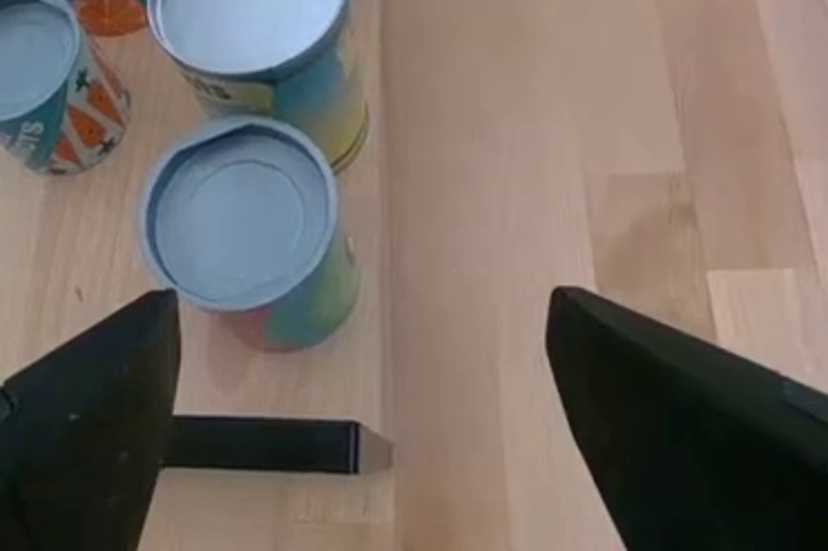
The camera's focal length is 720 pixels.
Estimate how much forward motion is left before the fingertips draw level with the blue-topped can at (x=246, y=246). [centimetres] Tell me briefly.

Close to 11.3 cm.

Which way should the end effector shift to line up with the blue-topped can at (x=246, y=246), left or right? Tell me briefly.

Left for the blue-topped can at (x=246, y=246).

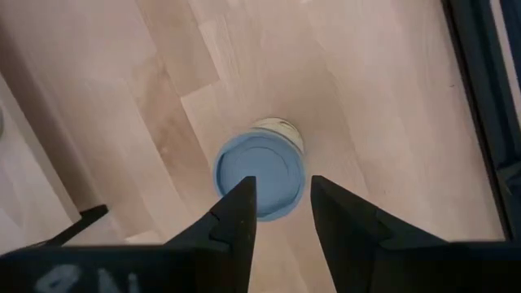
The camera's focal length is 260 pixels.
Estimate how much forward motion is left before the fingertips draw level with the blue lid at (x=259, y=155). [centimetres] Tell me briefly.

Close to 7.2 cm.

Which way should the end effector shift to line up with the blue lid at (x=259, y=155), left or right? Tell me briefly.

Left for the blue lid at (x=259, y=155).

